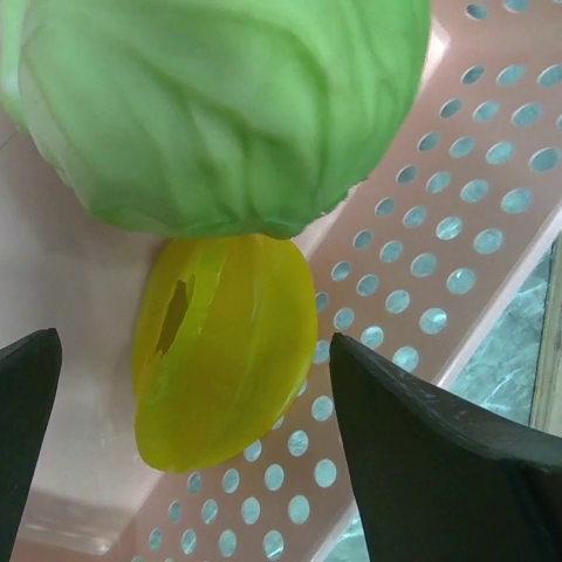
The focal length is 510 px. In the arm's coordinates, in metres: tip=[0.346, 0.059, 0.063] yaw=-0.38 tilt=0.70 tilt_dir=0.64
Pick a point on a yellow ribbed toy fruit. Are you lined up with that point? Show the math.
Yellow ribbed toy fruit: at (224, 344)
Going straight down, the gripper lands at: (186, 336)
Gap right in the image ≈ 0.009 m
Gap up in the image ≈ -0.002 m
Image right, in the arm's axes = (cos(yaw), sin(yaw)) = (cos(-0.38), sin(-0.38)) = (0.929, -0.371)
Image up, in the arm's axes = (-sin(yaw), cos(yaw)) = (0.371, 0.929)
Move = gap right × image right + gap up × image up = 0.009 × (0.929, -0.371) + (-0.002) × (0.371, 0.929) = (0.008, -0.005) m
Target = tip + move = (0.346, 0.059) + (0.008, -0.005) = (0.354, 0.054) m
Length of the move = √(0.008² + (-0.005)²) = 0.009 m
Lined up (within 0.02 m)? 0.009 < 0.02, so yes
